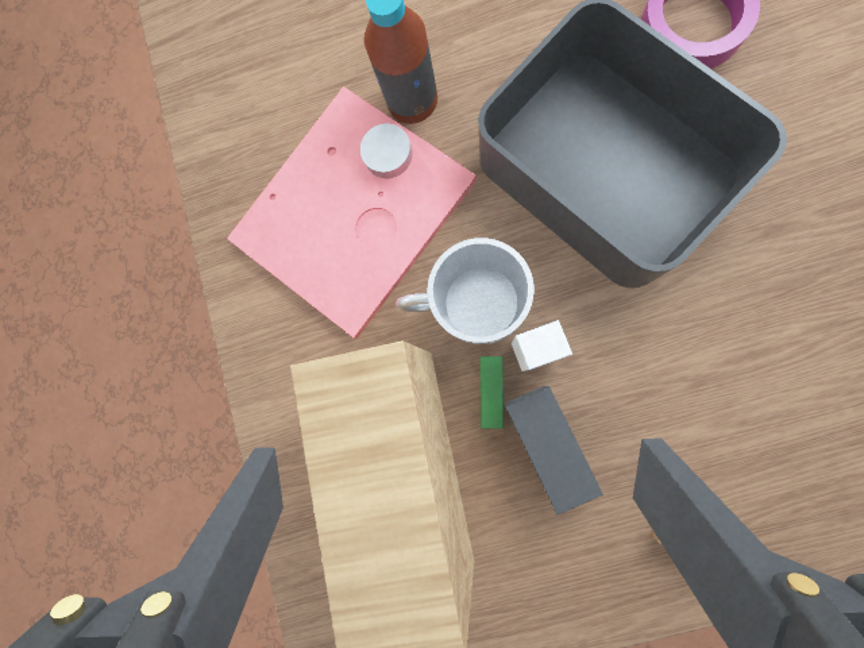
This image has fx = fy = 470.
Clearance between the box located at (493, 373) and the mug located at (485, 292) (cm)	1.2
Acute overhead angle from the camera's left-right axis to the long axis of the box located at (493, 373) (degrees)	90
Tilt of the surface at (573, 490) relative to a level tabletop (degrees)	0
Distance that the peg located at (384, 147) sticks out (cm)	1.7
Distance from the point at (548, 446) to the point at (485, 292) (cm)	16.2
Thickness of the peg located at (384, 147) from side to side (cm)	5.2
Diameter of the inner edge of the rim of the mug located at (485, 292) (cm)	8.2
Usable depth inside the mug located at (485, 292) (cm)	7.2
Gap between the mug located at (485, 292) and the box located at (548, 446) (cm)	5.6
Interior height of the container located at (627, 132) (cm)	6.9
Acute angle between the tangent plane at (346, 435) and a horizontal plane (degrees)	0
